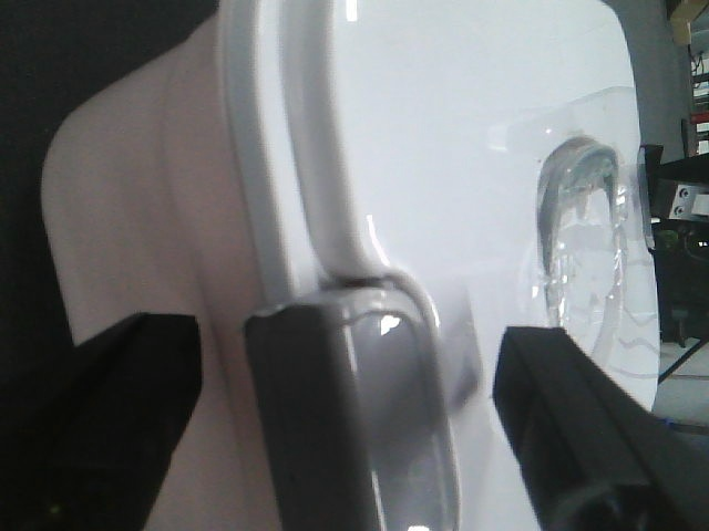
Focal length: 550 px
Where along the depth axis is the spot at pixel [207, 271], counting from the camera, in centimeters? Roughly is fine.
11 centimeters
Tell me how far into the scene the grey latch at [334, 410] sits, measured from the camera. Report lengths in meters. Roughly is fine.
0.08 meters
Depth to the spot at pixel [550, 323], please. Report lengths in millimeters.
164 millimeters
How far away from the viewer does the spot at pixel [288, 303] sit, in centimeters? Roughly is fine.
9 centimeters
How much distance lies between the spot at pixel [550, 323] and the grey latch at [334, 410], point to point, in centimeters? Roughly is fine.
10 centimeters
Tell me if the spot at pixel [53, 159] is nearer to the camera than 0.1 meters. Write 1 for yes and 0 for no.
0
